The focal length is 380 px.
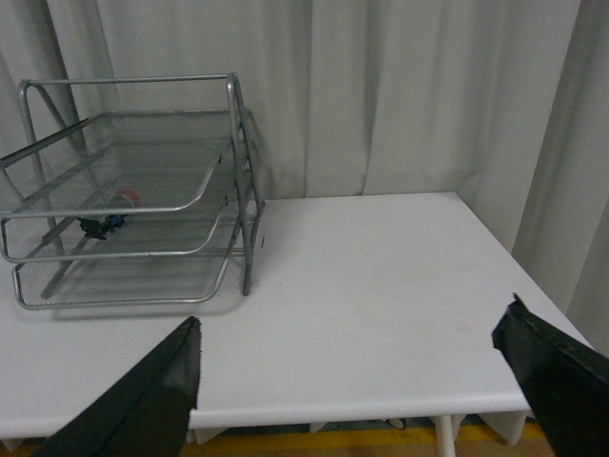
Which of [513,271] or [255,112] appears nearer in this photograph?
[513,271]

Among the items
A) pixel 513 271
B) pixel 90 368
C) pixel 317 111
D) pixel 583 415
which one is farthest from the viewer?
pixel 317 111

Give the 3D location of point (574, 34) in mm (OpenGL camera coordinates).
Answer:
(417, 307, -581)

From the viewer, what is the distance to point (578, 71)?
610mm

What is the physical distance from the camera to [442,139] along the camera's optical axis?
676mm

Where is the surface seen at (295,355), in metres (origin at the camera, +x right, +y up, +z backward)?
(-0.010, -0.136, -0.421)

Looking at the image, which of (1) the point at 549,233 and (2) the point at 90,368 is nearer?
(2) the point at 90,368

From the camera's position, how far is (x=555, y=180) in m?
0.693

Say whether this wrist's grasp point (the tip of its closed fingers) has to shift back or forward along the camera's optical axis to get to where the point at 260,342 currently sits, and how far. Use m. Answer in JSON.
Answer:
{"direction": "forward", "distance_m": 0.338}

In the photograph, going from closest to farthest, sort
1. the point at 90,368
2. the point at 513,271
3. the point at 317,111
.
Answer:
the point at 90,368
the point at 513,271
the point at 317,111

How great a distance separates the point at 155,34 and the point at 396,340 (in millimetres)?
555

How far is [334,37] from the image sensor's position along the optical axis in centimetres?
58.4

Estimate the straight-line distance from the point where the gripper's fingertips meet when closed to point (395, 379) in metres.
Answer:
0.327

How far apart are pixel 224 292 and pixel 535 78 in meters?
0.579

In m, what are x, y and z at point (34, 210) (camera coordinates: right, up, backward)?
(-0.275, 0.023, -0.382)

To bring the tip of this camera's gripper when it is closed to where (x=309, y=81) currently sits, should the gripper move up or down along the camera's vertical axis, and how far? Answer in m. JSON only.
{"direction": "up", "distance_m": 0.272}

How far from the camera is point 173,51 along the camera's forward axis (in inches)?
23.17

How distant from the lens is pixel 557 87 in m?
0.610

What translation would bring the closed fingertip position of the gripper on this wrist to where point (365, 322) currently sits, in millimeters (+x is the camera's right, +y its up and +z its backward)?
(66, -86, -361)

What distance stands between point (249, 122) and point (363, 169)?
0.743ft

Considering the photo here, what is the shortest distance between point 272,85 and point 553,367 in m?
0.616

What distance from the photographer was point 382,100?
0.631 meters

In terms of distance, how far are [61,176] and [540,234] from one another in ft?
2.716

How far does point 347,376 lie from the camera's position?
0.394 metres

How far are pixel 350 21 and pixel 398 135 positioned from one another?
0.669ft

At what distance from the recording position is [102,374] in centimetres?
40.8
